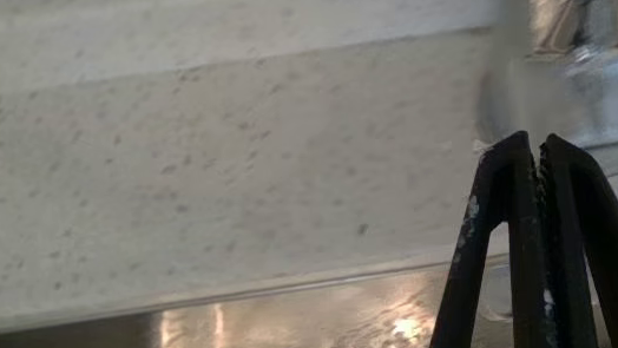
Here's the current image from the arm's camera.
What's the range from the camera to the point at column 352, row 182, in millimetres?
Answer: I'd estimate 292 mm.
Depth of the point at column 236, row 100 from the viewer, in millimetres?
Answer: It's about 318 mm away.
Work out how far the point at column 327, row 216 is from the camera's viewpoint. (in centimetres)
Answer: Somewhere near 28.8 cm.
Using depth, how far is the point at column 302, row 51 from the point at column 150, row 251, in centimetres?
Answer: That's roughly 9.8 cm.
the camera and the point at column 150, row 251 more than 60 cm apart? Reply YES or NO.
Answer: NO.
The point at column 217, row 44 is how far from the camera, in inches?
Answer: That's 12.6 in.
